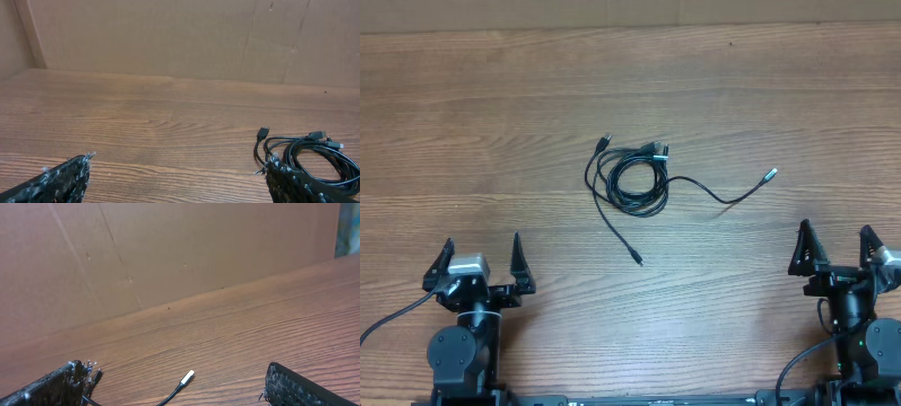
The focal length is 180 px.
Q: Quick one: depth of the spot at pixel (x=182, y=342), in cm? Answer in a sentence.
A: From the viewpoint of this photo, the spot at pixel (x=182, y=342) is 42.3 centimeters away.
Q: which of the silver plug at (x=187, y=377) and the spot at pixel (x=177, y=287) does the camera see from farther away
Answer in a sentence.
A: Between the silver plug at (x=187, y=377) and the spot at pixel (x=177, y=287), the greater distance from the camera belongs to the spot at pixel (x=177, y=287).
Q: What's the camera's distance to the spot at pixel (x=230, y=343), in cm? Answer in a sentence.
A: From the lens, the spot at pixel (x=230, y=343) is about 37.6 centimeters away.
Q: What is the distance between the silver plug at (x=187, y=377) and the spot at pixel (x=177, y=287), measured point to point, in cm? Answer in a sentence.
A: The vector from the silver plug at (x=187, y=377) to the spot at pixel (x=177, y=287) has a length of 35.8 centimeters.
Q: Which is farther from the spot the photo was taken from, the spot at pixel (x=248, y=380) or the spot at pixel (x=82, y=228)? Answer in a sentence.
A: Out of the spot at pixel (x=248, y=380) and the spot at pixel (x=82, y=228), the one further from the camera is the spot at pixel (x=82, y=228).
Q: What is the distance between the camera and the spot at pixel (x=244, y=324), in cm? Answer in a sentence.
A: The distance from the camera to the spot at pixel (x=244, y=324) is 42.0 centimeters.
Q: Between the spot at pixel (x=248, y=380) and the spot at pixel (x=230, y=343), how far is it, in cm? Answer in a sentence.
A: Taking depth into account, the spot at pixel (x=230, y=343) and the spot at pixel (x=248, y=380) are 9.5 centimeters apart.
